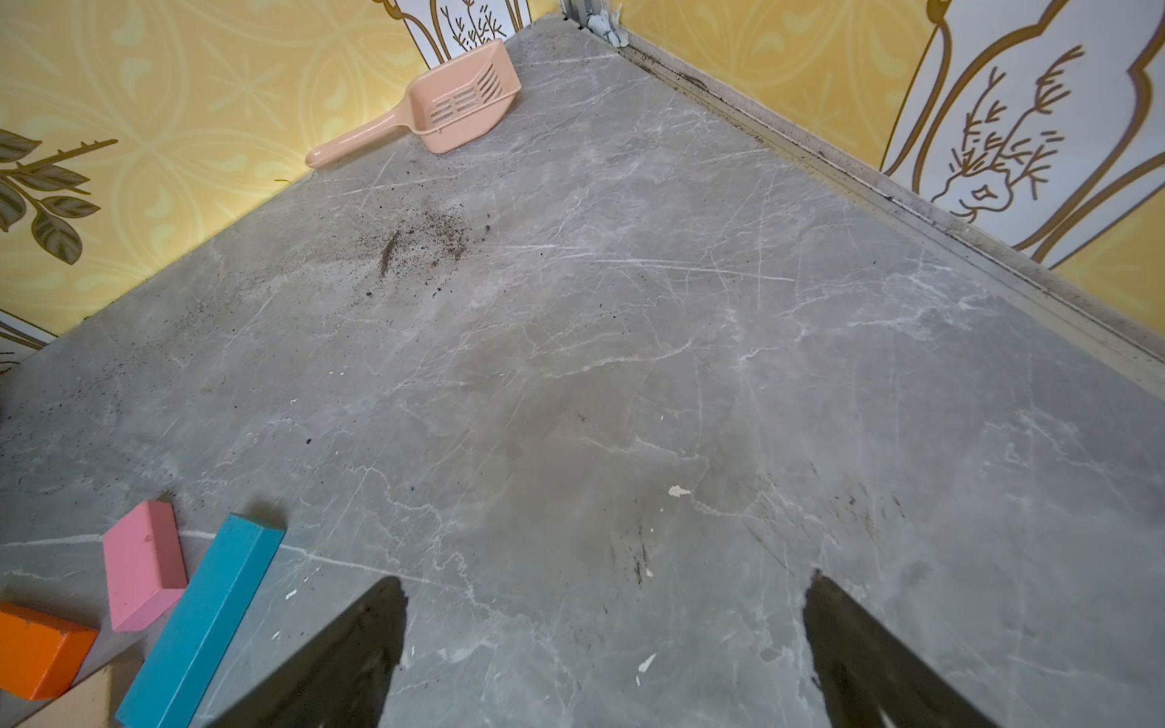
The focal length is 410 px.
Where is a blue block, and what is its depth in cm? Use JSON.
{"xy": [164, 696], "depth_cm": 19.6}
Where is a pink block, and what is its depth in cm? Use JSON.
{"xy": [143, 549], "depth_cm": 23.5}
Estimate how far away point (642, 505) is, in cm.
19.9
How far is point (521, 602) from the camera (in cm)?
19.2
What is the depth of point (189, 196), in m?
0.384
